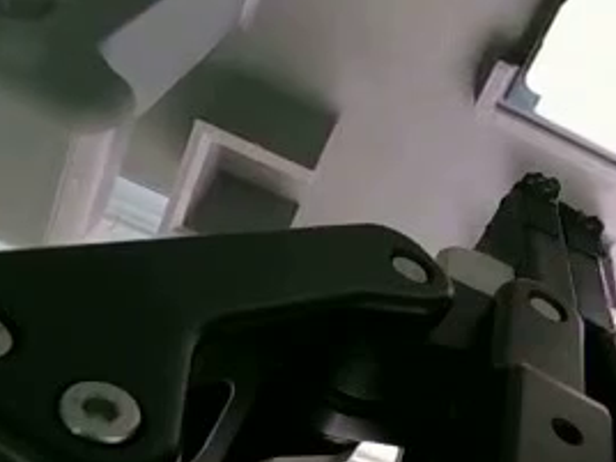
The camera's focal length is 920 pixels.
For the surface at [463, 309] versus the surface at [214, 166], the deeper object is the surface at [214, 166].
For the surface at [8, 322] versus the surface at [272, 198], the deeper object is the surface at [272, 198].
For the surface at [327, 17] versus the surface at [35, 44], the deeper object is the surface at [327, 17].
